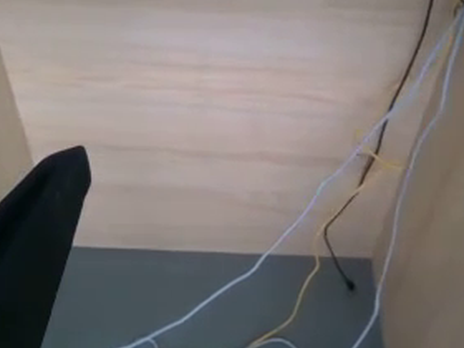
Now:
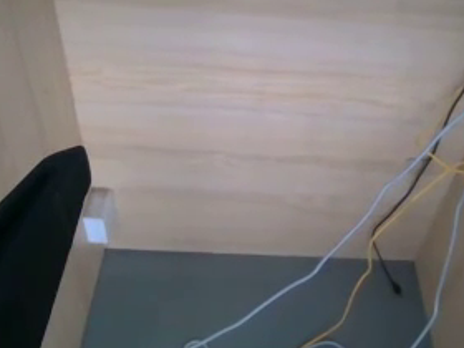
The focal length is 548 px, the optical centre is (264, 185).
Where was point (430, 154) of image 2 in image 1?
[369, 150]
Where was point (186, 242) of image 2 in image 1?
[140, 240]
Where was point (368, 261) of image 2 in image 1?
[316, 257]
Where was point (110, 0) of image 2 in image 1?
out of view
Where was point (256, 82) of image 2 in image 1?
[192, 78]
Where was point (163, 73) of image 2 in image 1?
[99, 70]
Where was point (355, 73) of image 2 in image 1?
[290, 69]
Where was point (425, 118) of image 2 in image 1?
[365, 114]
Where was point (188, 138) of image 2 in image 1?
[131, 135]
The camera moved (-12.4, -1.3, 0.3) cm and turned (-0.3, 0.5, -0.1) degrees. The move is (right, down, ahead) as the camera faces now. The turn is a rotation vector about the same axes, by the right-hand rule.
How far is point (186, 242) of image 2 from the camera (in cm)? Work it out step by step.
Same point in image 1: (140, 240)
Lens distortion: small
With the camera's turn undone = (140, 240) rotated by (0.3, -0.5, 0.1) degrees = (135, 237)
Shift in x = 135 - 186 = -51 px
Pixels from centre = 135 - 264 = -129 px
Depth = (focal length × move right - pixels from centre × move ahead) / shift = (548 × (-12.4) - (-129) × 0.3) / (-51) = (-6795.2 - (-38.7)) / (-51) = -6756.5 / (-51) = 132.5 cm
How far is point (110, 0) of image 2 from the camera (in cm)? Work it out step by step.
Same point in image 1: out of view, so can't triangulate
Depth by eye ≈ 86.7 cm
